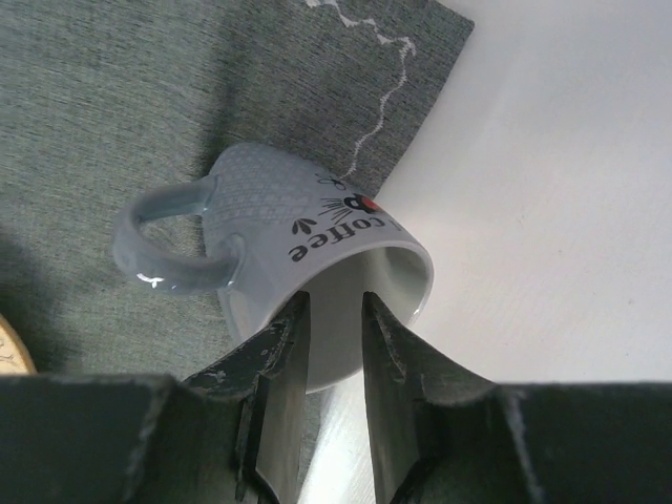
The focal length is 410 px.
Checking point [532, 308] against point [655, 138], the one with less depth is point [655, 138].
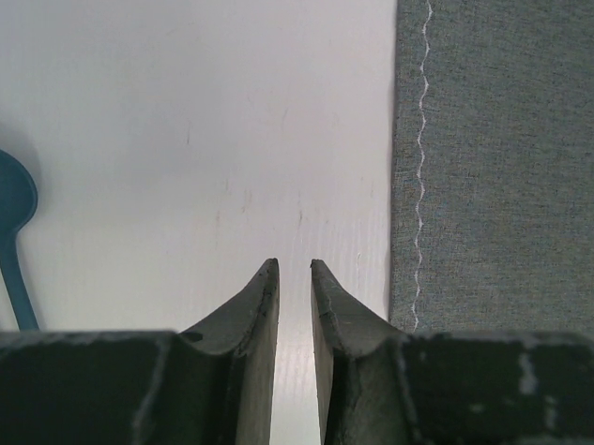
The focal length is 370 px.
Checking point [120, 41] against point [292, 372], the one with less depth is point [120, 41].
